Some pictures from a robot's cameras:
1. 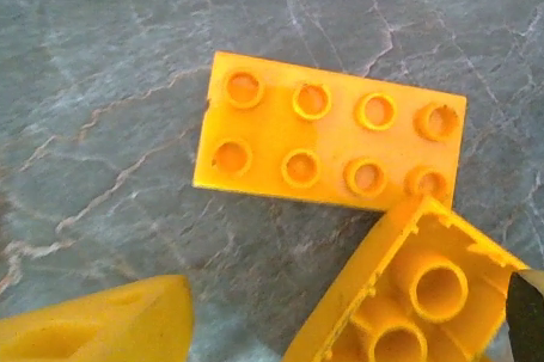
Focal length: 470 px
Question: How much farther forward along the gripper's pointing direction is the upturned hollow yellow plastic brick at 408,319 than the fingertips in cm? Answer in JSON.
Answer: {"estimate_cm": 0.6}

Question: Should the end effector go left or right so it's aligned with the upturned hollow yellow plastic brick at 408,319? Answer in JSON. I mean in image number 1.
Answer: {"estimate": "right"}

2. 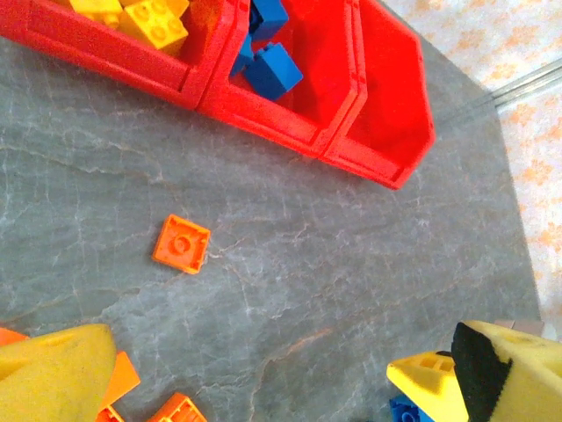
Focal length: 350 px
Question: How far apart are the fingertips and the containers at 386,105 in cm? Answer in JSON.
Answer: {"estimate_cm": 38.1}

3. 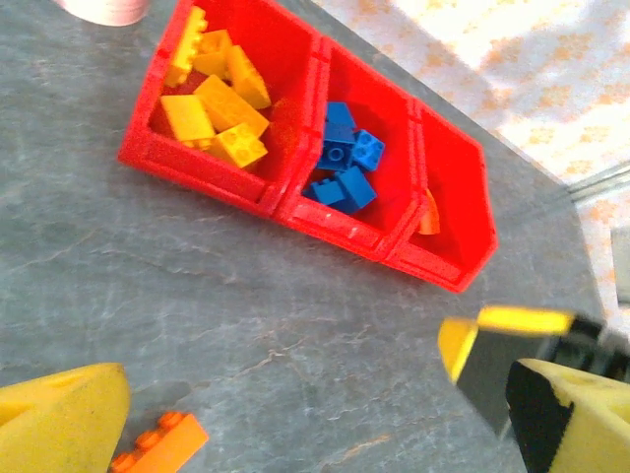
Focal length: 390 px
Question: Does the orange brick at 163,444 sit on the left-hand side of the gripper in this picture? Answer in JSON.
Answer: {"estimate": true}

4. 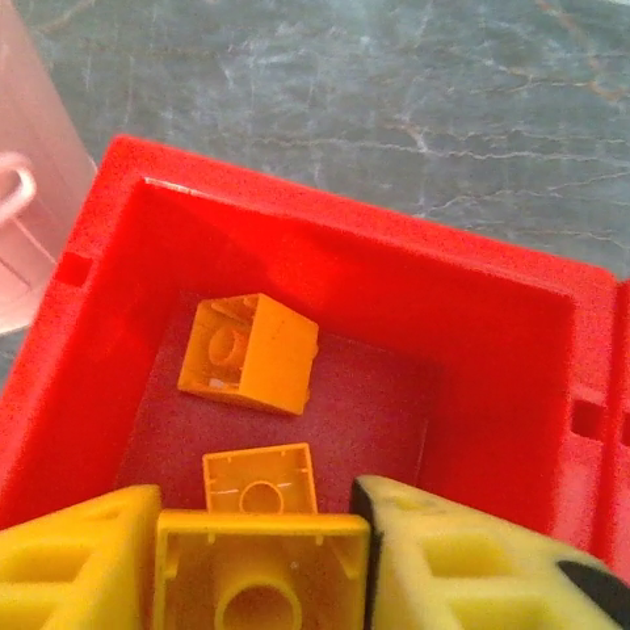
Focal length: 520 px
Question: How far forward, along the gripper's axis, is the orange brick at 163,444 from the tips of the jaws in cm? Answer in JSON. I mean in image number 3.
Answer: {"estimate_cm": 7.4}

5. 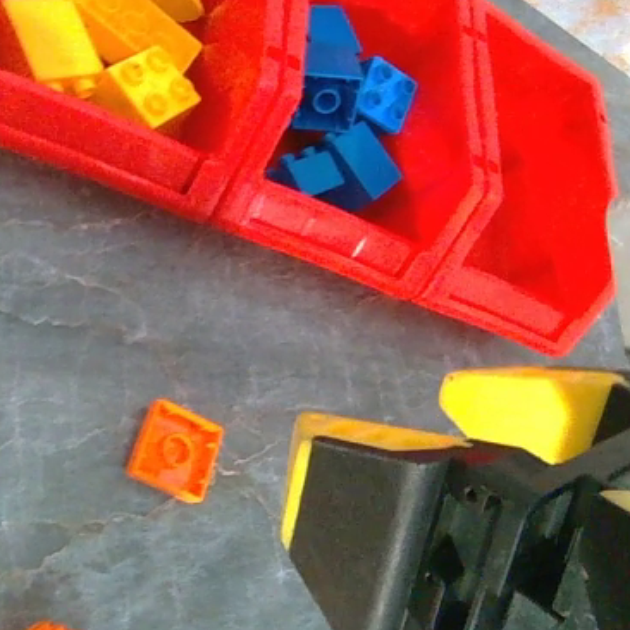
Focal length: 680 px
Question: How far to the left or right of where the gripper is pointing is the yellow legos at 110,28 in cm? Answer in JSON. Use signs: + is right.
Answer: {"right_cm": -6.3}

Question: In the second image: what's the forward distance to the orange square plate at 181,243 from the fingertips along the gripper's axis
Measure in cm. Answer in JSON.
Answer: {"estimate_cm": 13.7}

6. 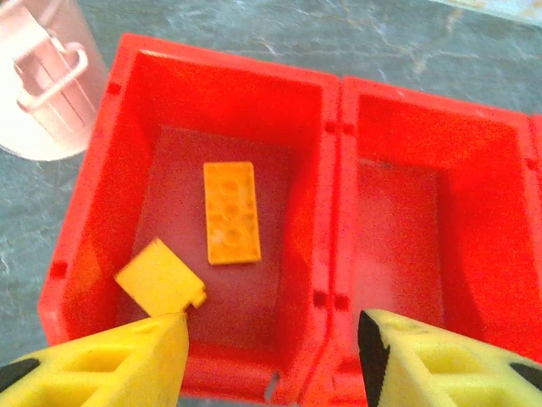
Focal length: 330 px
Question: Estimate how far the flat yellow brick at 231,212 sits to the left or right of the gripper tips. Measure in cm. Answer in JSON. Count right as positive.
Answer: {"right_cm": -2.5}

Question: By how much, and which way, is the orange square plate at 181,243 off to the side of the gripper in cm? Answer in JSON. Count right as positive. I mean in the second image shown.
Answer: {"right_cm": -7.0}

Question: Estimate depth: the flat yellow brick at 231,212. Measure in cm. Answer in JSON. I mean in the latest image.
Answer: {"estimate_cm": 20.7}

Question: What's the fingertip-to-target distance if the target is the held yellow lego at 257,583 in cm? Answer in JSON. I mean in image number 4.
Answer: {"estimate_cm": 1.9}

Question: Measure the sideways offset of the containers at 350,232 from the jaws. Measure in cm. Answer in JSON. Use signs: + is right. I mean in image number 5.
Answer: {"right_cm": 4.9}

